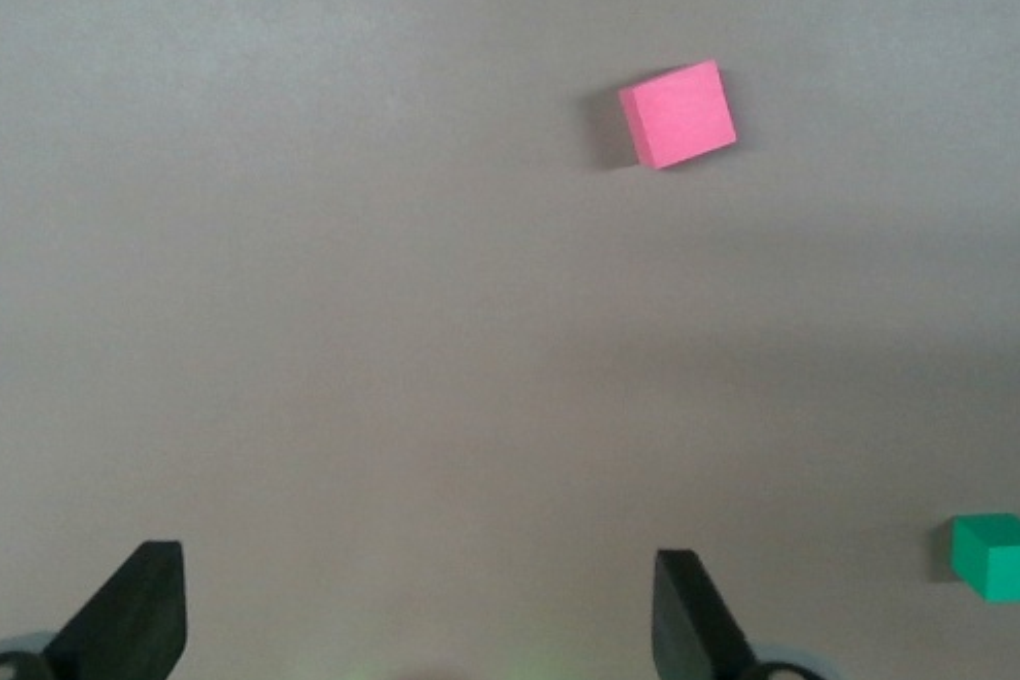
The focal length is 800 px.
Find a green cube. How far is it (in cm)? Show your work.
Pixel: (1002, 559)
Endpoints: (1002, 514), (1002, 600)
Size in pixels = 600 - 514 = 86 px
Actual size ≈ 7.0 cm
Distance from the camera = focal length · actual size / size in pixels = 800 · 7.0 / 86 = 65.1 cm
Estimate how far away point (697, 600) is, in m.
0.129
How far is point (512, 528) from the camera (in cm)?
69.0
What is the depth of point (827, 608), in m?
0.697
